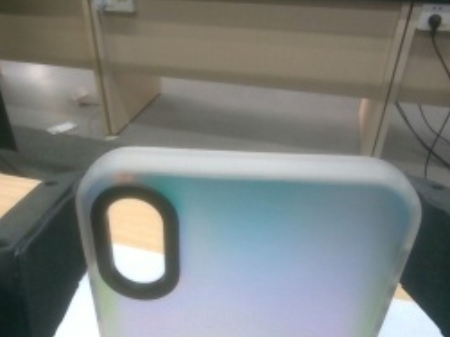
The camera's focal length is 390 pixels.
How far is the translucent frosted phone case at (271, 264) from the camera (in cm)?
8.2
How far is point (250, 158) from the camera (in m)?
0.075
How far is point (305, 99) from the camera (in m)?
2.325
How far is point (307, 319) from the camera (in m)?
0.088
